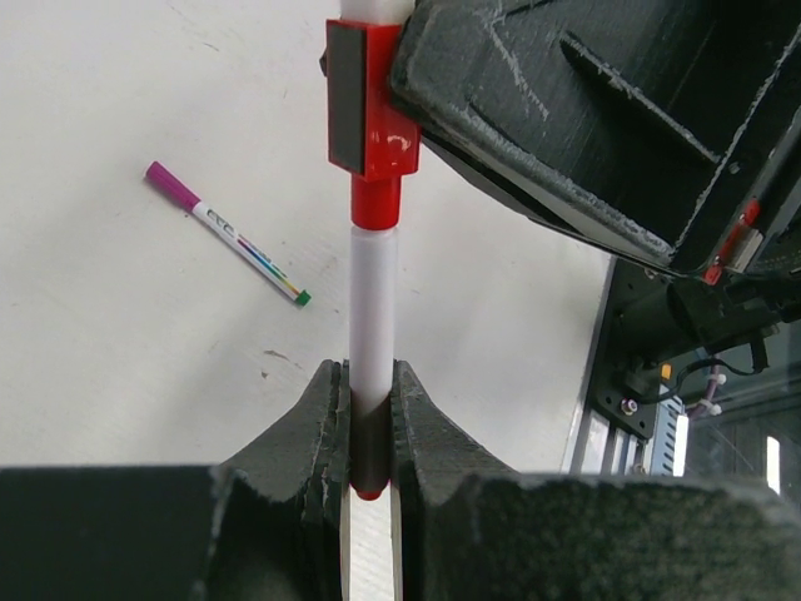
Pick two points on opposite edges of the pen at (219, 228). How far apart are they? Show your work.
Real span: about 13.7 cm
Opposite edges: (149, 167), (306, 304)
Span in pixels = sqrt((306 - 149)^2 + (304 - 167)^2) = 208 px
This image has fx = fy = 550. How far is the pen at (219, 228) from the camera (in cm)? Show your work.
Depth = focal length * real span / span in pixels = 550 * 13.7 / 208 = 36.2 cm
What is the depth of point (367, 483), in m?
0.12
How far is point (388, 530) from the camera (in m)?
0.34
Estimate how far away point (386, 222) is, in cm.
9.4
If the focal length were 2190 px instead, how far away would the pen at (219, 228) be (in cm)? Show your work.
Depth = focal length * real span / span in pixels = 2190 * 13.7 / 208 = 144.2 cm
